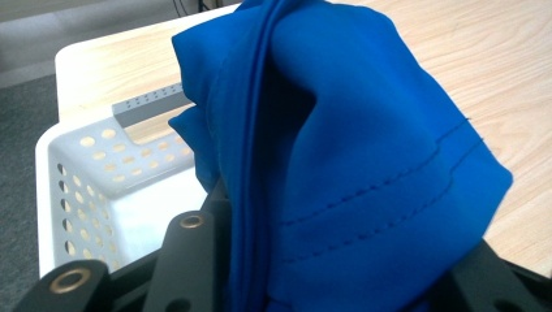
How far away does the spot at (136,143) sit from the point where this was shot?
About 0.213 meters.
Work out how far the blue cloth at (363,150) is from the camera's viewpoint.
About 0.058 meters.
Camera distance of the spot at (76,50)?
About 0.356 meters.
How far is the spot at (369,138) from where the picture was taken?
About 0.058 meters.
